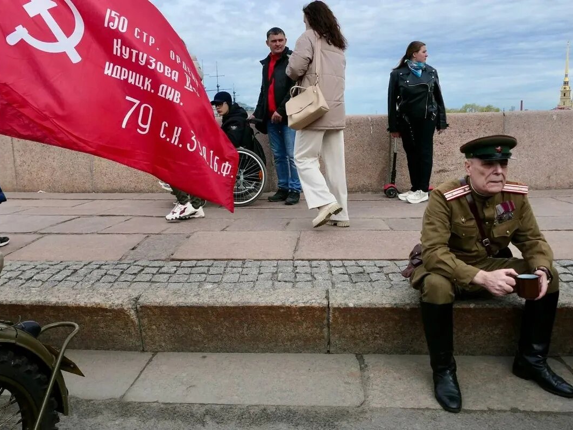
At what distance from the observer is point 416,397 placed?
8.13ft

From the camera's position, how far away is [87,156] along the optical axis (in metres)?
7.41

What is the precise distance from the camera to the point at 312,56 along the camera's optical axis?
4.51m

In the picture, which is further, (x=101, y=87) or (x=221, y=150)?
(x=221, y=150)

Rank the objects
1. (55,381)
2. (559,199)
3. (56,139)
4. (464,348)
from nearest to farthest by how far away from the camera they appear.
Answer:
(55,381)
(56,139)
(464,348)
(559,199)

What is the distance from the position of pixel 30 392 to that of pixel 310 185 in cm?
308

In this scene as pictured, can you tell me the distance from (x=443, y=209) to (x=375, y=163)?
177 inches

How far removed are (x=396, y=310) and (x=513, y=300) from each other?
0.68 metres

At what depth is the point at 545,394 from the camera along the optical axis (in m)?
2.47

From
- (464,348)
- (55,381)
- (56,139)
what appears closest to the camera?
(55,381)

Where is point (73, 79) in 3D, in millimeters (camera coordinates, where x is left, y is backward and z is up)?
(1036, -2349, 659)

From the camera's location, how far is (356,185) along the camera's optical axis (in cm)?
705

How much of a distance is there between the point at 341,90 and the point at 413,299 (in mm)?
2485

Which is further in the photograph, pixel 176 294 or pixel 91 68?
pixel 176 294

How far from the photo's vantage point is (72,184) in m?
7.45

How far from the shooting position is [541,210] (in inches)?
215

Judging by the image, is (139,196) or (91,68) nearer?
(91,68)

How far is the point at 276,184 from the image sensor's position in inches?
282

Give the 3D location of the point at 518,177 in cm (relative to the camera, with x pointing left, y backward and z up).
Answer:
(-326, -686, 53)

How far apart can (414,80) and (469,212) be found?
3.65 m

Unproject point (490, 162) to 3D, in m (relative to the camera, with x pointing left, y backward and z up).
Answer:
(-1.03, -2.46, 0.27)

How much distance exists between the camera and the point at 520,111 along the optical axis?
22.7 feet

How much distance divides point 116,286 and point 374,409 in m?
1.80
